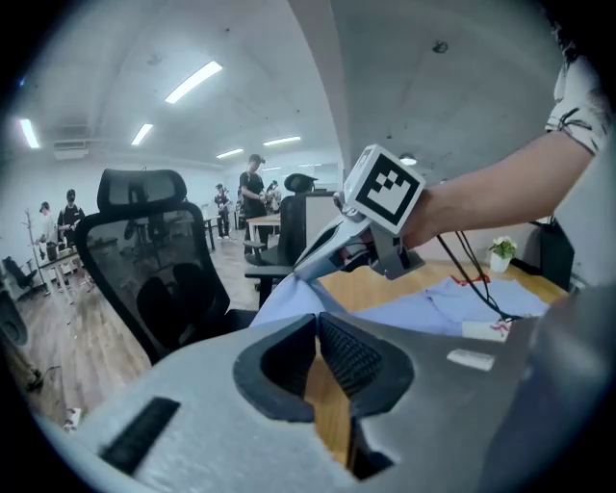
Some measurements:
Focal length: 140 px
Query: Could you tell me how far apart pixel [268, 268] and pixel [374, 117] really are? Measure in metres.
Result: 4.246 m.
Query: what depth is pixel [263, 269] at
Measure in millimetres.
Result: 656 mm.
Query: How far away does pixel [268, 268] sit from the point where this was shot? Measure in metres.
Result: 0.659 m.
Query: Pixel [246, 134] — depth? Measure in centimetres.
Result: 382.4 cm.
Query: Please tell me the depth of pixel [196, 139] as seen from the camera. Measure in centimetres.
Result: 332.8 cm.
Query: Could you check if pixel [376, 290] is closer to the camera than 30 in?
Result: Yes.
